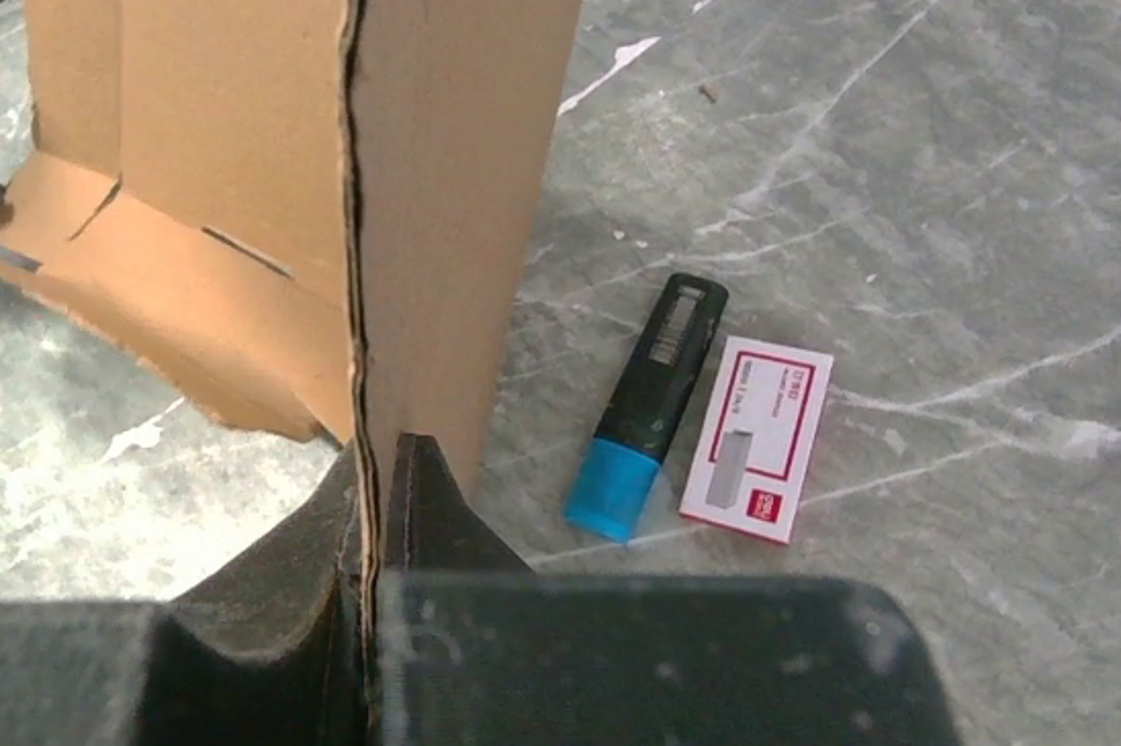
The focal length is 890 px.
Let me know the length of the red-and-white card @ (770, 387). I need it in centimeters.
It measures roughly 6.6 centimeters.

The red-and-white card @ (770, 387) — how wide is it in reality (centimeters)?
I'd say 3.6 centimeters.

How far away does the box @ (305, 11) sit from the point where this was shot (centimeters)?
34.1 centimeters, roughly.

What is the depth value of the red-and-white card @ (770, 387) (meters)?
0.315 meters from the camera.

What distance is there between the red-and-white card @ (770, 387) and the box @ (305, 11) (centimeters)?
About 22.3 centimeters apart.

